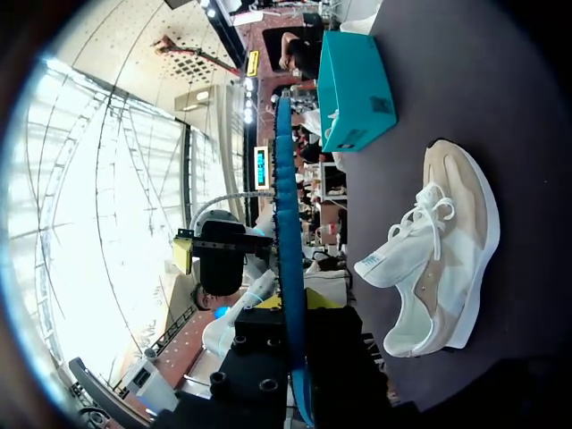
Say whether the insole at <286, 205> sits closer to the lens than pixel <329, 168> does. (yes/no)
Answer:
Yes.
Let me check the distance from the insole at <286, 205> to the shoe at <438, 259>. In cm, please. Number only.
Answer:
16.2
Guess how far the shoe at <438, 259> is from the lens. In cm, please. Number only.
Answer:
14.4
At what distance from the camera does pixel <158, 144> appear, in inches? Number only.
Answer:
170.7
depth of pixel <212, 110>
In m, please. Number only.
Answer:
5.385
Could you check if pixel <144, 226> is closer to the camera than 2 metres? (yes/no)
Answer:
No.
